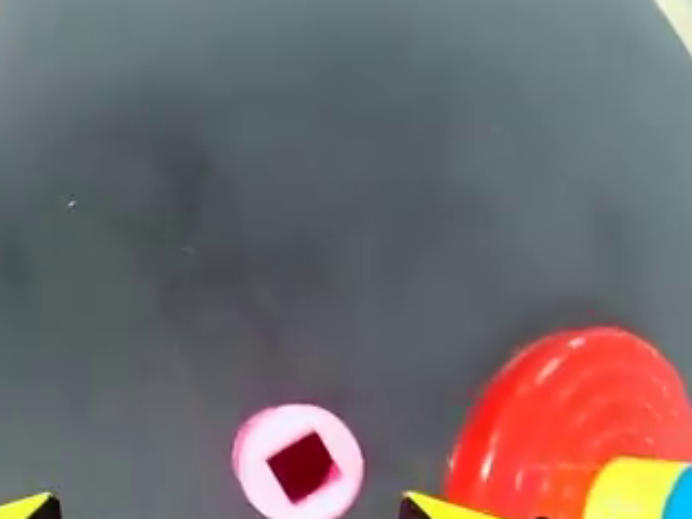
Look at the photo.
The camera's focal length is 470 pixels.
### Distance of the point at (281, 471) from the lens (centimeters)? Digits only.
11.5

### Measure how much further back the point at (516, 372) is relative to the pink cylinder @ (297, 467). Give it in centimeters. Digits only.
7.2

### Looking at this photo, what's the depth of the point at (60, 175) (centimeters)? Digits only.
18.6

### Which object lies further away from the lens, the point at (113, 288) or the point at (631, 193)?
point at (631, 193)

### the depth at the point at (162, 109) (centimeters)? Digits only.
20.8

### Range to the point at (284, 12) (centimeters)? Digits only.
24.7

